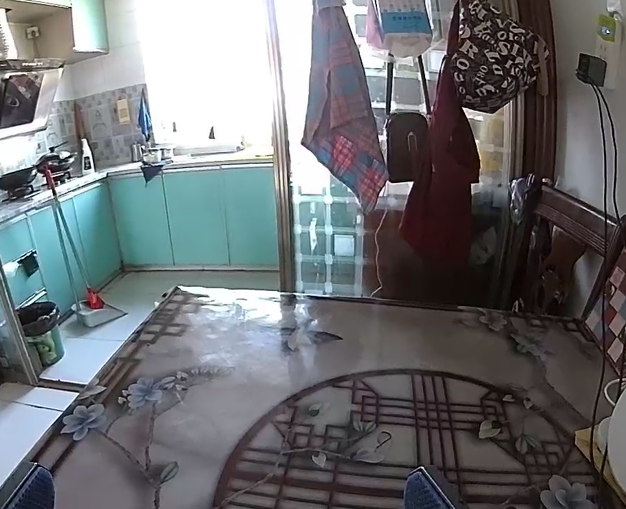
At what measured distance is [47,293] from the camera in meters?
1.99

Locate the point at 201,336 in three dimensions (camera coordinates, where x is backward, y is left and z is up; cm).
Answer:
(-62.1, 17.0, -12.4)

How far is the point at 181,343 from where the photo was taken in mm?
601

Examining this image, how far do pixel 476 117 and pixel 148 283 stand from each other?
7.406 feet

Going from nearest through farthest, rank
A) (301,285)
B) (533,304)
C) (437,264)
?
1. (533,304)
2. (437,264)
3. (301,285)

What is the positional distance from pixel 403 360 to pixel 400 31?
78.5cm

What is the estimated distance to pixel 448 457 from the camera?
39.8 cm

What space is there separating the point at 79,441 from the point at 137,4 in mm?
3380

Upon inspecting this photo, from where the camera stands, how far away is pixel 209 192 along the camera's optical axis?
2665 millimetres

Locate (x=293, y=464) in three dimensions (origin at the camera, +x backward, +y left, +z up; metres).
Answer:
(-0.388, 0.014, -0.208)

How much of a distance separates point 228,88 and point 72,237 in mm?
1529

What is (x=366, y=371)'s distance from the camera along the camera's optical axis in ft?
1.79

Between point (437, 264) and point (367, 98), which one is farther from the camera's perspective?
point (437, 264)

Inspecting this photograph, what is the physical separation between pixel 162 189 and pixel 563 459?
106.06 inches

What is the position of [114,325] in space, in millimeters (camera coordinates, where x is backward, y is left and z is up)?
(-2130, 1087, -370)

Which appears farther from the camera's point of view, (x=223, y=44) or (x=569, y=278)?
(x=223, y=44)

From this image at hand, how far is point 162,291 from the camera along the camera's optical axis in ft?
8.36

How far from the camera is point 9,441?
122.8 cm

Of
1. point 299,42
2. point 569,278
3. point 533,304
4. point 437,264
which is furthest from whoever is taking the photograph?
point 437,264

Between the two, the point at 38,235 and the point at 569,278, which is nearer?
the point at 569,278

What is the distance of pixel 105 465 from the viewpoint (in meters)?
0.36

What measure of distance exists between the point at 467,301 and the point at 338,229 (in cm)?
45.4

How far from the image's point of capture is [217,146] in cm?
287.6
